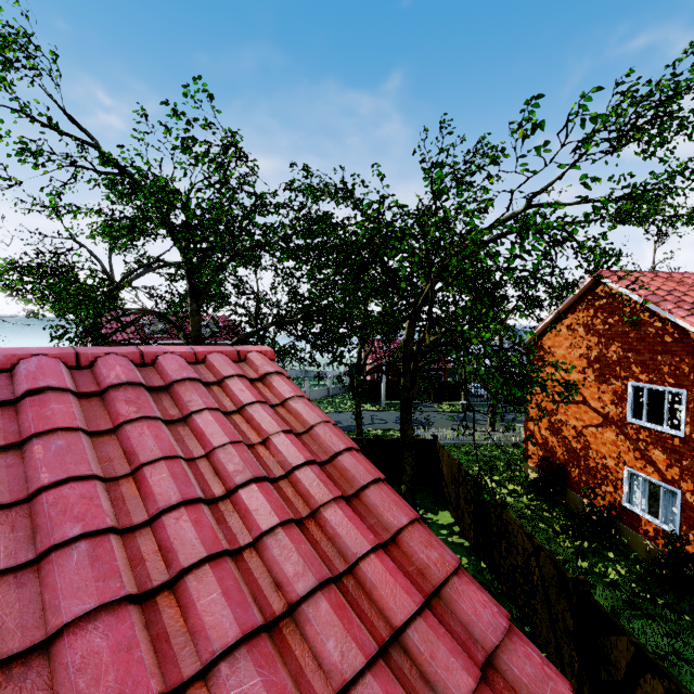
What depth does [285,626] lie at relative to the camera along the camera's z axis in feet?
6.89

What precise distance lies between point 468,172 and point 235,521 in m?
13.1

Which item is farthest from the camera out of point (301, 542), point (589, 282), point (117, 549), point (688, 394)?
point (589, 282)

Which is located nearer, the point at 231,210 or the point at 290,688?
the point at 290,688

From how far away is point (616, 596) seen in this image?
9.82m

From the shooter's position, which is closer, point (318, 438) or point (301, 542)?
point (301, 542)

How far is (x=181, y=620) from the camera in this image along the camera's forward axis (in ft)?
6.25

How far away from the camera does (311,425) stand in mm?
3748

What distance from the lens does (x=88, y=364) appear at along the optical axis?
3363 millimetres

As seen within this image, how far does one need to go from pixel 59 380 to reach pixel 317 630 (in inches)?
110

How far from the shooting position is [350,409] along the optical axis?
35188 mm

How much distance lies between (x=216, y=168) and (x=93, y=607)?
374 inches

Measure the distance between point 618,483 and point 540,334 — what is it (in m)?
7.42

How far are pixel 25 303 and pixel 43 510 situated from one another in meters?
10.6

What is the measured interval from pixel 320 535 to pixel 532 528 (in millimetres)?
14045

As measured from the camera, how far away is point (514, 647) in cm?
247

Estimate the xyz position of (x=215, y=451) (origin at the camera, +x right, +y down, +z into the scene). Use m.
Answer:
(-1.11, 0.88, 2.93)

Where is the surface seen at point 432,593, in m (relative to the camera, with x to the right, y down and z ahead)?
(0.66, 1.91, 2.69)

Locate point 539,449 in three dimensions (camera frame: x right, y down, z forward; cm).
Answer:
(963, 513, 1736)

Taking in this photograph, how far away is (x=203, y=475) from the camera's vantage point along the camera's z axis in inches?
109

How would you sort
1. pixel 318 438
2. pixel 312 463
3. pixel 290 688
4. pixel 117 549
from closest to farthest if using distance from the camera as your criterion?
pixel 290 688, pixel 117 549, pixel 312 463, pixel 318 438

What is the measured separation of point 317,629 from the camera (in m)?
2.08

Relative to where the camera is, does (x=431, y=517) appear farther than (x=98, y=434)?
Yes
